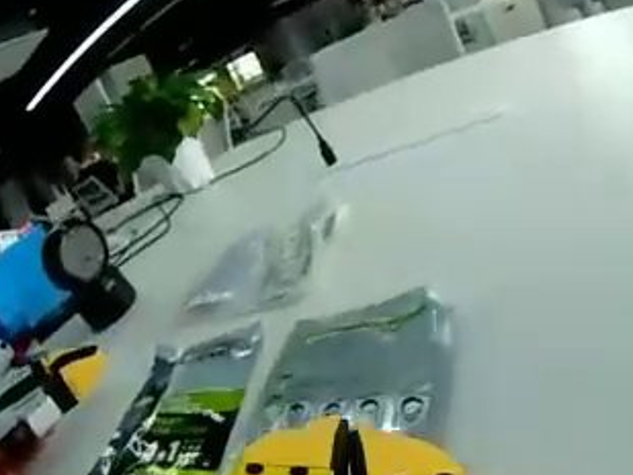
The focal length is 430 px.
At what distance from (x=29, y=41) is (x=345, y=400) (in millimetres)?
4533

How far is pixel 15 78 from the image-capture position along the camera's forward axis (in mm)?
3918

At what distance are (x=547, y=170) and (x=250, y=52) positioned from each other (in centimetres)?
543.7

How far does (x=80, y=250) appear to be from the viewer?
48.5cm

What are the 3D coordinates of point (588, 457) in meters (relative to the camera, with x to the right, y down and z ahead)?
(0.100, 0.086, 0.125)

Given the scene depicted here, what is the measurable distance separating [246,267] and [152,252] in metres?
0.354

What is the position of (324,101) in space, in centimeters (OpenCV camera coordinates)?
(2.0, -39.8, 123.1)

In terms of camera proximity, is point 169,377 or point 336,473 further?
point 169,377

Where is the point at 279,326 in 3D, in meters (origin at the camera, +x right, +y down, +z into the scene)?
(-0.027, 0.065, 0.311)

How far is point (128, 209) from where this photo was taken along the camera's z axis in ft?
4.386

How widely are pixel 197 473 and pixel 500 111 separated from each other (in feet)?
1.620

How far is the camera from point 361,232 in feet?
1.261

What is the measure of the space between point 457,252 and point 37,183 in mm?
5982

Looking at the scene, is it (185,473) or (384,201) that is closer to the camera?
(185,473)

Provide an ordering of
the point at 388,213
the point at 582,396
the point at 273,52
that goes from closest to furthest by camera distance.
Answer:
1. the point at 582,396
2. the point at 388,213
3. the point at 273,52

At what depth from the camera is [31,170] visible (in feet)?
15.757

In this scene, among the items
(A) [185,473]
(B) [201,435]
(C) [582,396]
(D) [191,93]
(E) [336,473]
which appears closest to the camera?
(E) [336,473]

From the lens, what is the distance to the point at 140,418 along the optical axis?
0.927ft

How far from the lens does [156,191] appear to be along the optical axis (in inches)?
53.09

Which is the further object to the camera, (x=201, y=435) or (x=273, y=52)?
(x=273, y=52)

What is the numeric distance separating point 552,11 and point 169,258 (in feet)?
8.193

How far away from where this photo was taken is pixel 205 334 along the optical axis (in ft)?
1.172

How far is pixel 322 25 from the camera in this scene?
4987 mm
